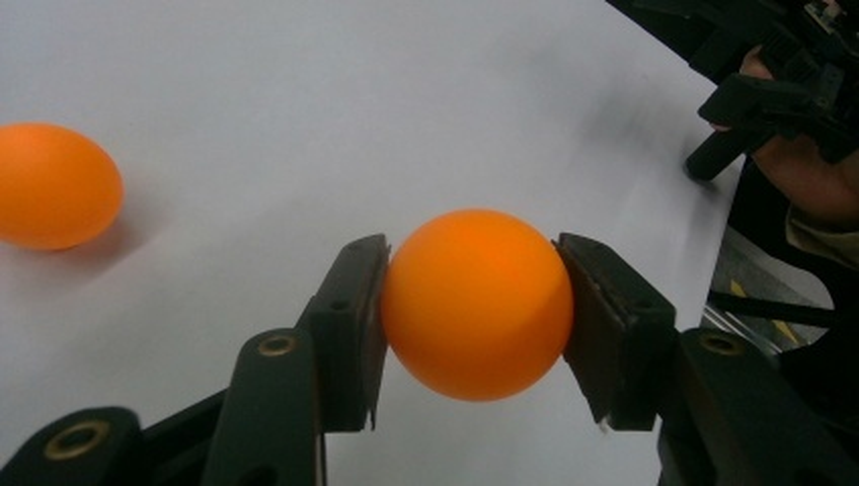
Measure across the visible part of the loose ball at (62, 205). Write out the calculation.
Actual span ≈ 3.8 cm
Endpoints: (62, 128), (62, 250)
Span in pixels = 250 - 128 = 122 px
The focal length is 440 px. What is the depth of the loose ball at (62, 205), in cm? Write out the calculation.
Depth = focal length × actual span / span in pixels = 440 × 3.8 / 122 = 13.7 cm
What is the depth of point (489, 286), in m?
0.07
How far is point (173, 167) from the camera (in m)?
0.18
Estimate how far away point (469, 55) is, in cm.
30.6
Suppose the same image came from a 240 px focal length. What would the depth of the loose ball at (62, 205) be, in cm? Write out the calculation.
Depth = focal length × actual span / span in pixels = 240 × 3.8 / 122 = 7.5 cm
